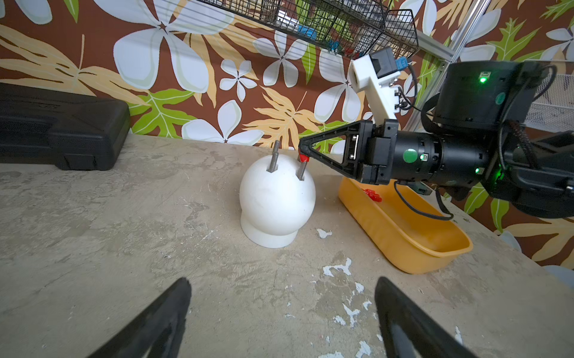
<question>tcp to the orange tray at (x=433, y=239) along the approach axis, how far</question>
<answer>250 mm</answer>
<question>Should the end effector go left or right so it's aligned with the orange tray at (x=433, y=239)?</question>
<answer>right</answer>
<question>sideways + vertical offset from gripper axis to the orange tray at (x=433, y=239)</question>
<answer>right by 305 mm, down by 207 mm</answer>
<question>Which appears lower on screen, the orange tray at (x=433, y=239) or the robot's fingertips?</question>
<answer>the robot's fingertips</answer>
